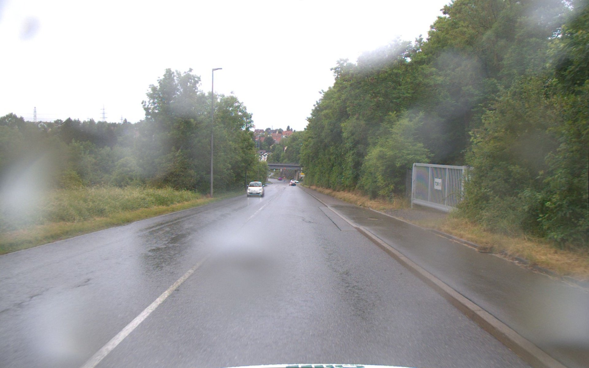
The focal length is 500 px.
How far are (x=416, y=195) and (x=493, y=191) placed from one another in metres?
11.6

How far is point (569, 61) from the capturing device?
34.3 feet

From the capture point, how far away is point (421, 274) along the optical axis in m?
8.09

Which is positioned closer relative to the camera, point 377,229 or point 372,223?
point 377,229

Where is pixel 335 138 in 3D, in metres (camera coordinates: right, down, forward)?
(3.60, -4.05, 49.83)

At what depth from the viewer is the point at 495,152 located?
14095 millimetres

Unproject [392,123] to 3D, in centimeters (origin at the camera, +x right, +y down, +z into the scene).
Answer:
(624, -371, 3333)

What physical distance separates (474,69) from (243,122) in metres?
23.5

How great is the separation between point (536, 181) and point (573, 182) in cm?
182

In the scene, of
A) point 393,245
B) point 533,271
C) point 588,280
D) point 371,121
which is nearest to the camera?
point 588,280

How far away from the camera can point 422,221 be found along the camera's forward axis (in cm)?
1781

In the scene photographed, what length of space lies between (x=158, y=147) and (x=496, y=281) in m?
35.8

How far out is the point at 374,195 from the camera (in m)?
31.8

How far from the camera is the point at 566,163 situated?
10.2 m

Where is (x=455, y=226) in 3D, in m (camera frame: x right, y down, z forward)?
(4.82, 1.35, 15.34)

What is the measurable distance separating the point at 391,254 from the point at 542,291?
3.88 m

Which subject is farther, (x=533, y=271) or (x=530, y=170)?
(x=530, y=170)

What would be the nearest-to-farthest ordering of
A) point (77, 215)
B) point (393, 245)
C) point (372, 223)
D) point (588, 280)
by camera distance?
point (588, 280) < point (393, 245) < point (77, 215) < point (372, 223)

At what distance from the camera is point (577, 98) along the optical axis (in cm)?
1186

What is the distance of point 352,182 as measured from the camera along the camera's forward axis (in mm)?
42574

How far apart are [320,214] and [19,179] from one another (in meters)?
38.1

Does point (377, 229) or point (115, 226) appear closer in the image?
point (377, 229)

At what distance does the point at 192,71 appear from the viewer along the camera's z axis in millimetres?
39947
